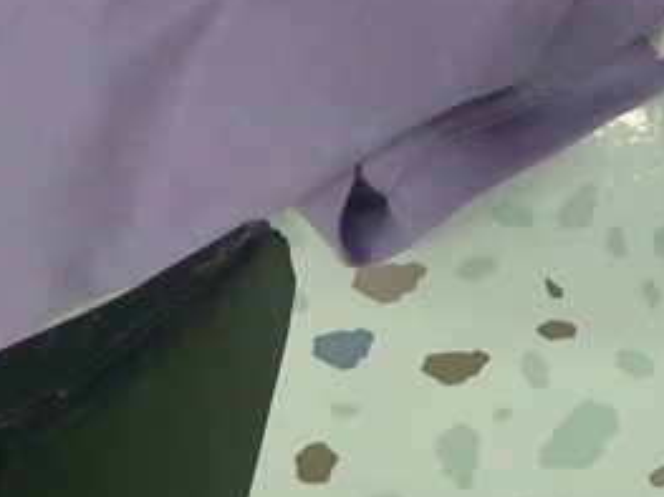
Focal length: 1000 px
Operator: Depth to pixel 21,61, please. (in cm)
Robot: Close to 25.4 centimeters.
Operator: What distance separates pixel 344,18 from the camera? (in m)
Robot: The camera is 0.222 meters from pixel 344,18.
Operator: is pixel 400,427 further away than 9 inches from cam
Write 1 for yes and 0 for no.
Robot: 1
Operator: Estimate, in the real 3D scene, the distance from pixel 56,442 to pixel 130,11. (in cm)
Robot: About 17.2 centimeters, straight-line.
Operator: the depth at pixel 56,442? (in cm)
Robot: Pixel 56,442 sits about 8.5 centimeters away.
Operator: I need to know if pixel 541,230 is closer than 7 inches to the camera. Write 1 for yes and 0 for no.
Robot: 0
